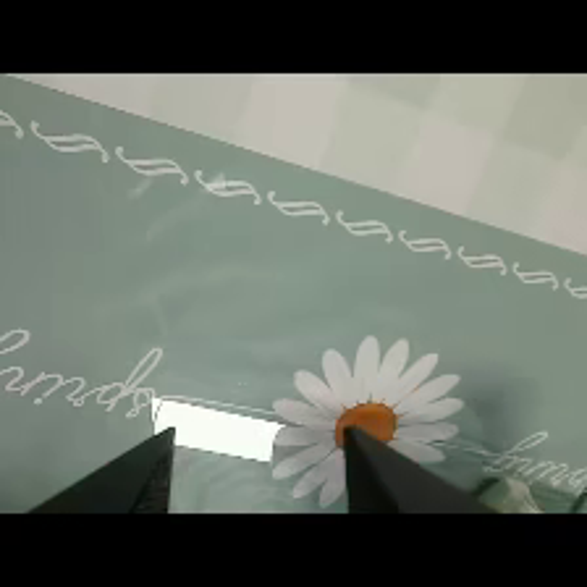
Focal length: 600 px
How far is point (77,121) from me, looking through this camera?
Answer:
Roughly 25.8 centimetres.
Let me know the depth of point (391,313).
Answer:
Estimated at 33.1 centimetres.
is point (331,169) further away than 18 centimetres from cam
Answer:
yes
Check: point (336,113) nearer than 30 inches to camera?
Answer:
yes
